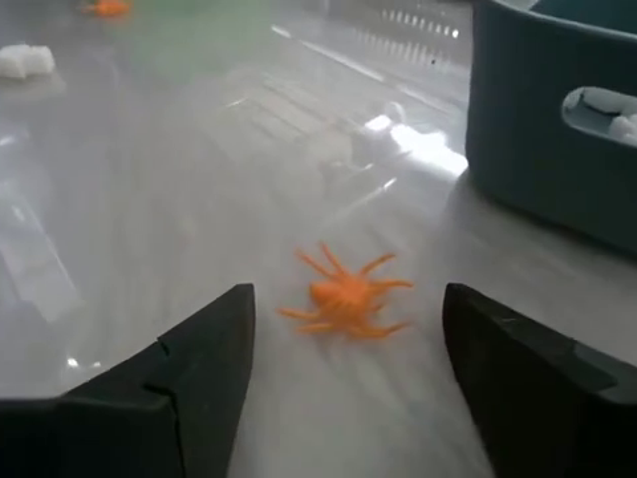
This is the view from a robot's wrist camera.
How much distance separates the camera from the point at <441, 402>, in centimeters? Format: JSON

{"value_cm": 9.9}

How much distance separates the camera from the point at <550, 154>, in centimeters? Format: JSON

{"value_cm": 11.9}

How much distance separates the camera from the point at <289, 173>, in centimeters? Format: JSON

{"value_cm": 15.8}

